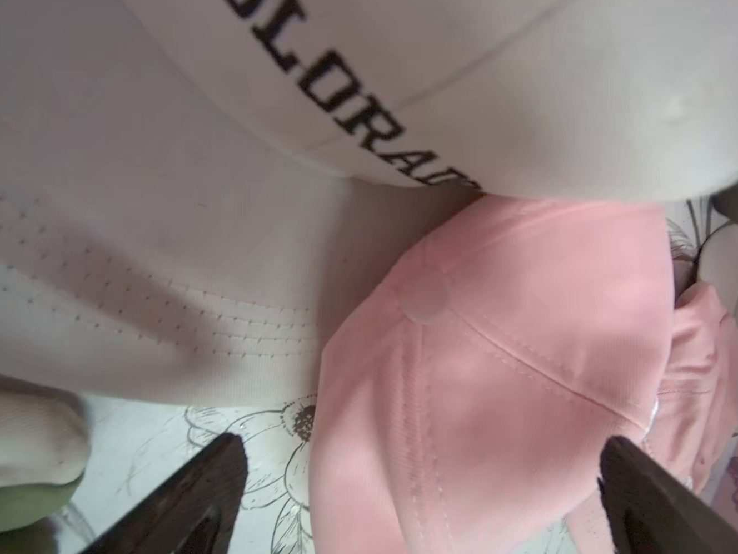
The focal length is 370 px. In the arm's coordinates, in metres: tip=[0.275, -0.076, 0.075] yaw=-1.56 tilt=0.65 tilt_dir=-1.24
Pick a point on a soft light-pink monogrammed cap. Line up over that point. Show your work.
Soft light-pink monogrammed cap: at (488, 379)
Spot straight below the gripper: (386, 410)
Offset right in the picture ≈ 0.032 m
Offset up in the picture ≈ 0.002 m
Picture right, in the arm's axes = (cos(yaw), sin(yaw)) = (cos(-1.56), sin(-1.56)) = (0.011, -1.000)
Picture up, in the arm's axes = (-sin(yaw), cos(yaw)) = (1.000, 0.011)
Move = offset right · picture right + offset up · picture up = 0.032 · (0.011, -1.000) + 0.002 · (1.000, 0.011) = (0.002, -0.032) m
New position = tip + move = (0.275, -0.076) + (0.002, -0.032) = (0.277, -0.108) m
Distance to move = √(0.002² + (-0.032)²) = 0.032 m
Lined up before the move (within 0.02 m)? 0.032 ≥ 0.02, so no
